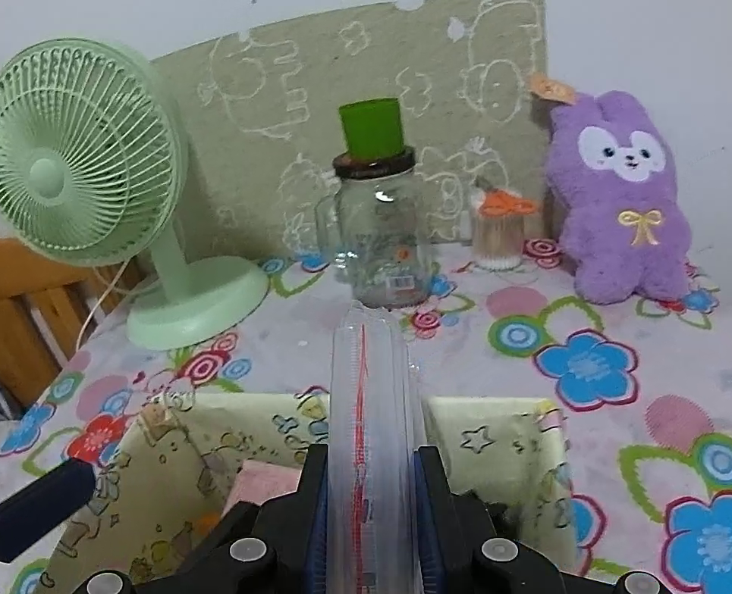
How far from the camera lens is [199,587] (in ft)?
0.204

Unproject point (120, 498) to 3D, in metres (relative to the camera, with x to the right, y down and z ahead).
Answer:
(-0.113, 0.090, 0.178)

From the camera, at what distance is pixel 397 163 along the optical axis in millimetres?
375

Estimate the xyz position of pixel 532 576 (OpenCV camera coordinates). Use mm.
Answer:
(28, 46, 64)

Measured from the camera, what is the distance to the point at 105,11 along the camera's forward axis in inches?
17.11

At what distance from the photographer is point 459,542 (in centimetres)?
7.7

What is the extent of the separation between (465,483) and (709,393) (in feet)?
0.733

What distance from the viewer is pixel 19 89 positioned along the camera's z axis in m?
0.274

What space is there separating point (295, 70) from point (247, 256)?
0.807ft

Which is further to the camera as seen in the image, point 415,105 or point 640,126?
point 415,105

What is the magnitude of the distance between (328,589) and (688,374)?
1.091 ft

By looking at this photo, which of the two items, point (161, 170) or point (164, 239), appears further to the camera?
point (164, 239)

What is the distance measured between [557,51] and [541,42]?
0.067 ft

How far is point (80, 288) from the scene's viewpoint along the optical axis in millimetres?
645

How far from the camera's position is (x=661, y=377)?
299 mm

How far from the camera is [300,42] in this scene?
452 millimetres

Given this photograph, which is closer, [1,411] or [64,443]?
[64,443]
